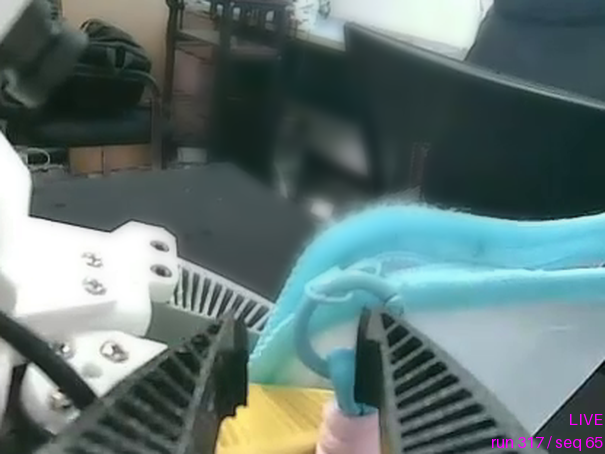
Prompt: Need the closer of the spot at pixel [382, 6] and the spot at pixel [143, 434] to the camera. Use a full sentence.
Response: Comparing the spot at pixel [382, 6] with the spot at pixel [143, 434], the nearer to the camera is the spot at pixel [143, 434].

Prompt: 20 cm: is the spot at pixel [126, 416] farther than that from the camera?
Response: no

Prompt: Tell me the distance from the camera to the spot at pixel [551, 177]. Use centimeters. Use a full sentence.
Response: The spot at pixel [551, 177] lies at roughly 66.9 cm from the camera.

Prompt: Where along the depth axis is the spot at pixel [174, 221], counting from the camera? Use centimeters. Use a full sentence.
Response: Along the camera's viewing axis, the spot at pixel [174, 221] is 59.0 cm out.

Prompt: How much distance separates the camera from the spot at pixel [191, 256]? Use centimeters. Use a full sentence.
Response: The photo places the spot at pixel [191, 256] at a depth of 53.8 cm.

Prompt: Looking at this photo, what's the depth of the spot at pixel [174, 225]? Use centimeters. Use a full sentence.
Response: The photo places the spot at pixel [174, 225] at a depth of 58.4 cm.

